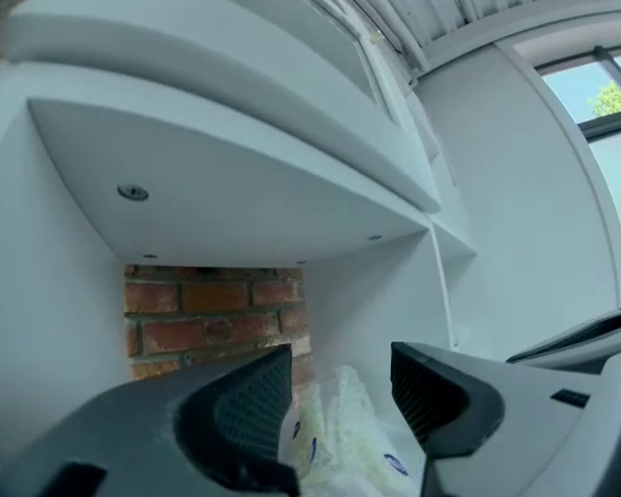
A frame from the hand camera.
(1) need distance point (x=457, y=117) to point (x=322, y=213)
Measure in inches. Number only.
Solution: 56.7
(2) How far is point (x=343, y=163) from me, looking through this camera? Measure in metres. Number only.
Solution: 0.097
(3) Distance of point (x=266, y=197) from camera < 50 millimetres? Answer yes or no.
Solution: No.
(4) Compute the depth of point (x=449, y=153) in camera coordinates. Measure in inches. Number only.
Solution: 35.6
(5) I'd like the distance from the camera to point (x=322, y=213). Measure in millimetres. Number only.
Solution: 124
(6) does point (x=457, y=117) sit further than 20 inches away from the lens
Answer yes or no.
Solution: Yes.
